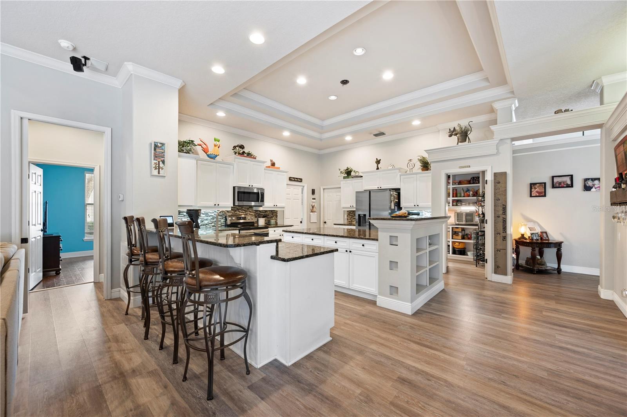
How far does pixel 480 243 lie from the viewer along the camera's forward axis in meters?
5.97

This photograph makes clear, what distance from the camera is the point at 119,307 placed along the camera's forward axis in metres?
3.35

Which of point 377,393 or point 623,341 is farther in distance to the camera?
point 623,341

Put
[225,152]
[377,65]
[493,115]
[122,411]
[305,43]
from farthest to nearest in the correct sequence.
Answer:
[225,152] > [493,115] > [377,65] > [305,43] > [122,411]

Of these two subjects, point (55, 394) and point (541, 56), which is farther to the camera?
point (541, 56)

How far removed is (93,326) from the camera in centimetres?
278

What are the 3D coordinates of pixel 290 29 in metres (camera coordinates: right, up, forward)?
(-0.24, 1.87, 2.78)

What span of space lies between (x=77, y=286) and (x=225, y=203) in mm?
2691

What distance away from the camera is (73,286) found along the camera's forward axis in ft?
13.9

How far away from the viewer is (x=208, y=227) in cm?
562

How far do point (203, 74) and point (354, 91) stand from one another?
8.53 ft

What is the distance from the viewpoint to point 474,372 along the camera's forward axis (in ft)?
6.66

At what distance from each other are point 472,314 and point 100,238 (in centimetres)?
587

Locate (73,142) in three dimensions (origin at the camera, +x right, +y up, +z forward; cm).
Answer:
(-435, 119, 482)

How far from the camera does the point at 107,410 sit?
5.36ft

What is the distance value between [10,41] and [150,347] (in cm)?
368

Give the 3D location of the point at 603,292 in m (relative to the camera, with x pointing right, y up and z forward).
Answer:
(4.07, -1.17, 3.73)

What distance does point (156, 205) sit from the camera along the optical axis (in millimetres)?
3650

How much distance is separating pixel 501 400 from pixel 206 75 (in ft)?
15.0

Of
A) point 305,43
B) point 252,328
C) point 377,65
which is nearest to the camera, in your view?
point 252,328

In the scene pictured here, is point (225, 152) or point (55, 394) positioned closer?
point (55, 394)

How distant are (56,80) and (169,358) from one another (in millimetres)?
3722

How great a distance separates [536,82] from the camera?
3854 millimetres
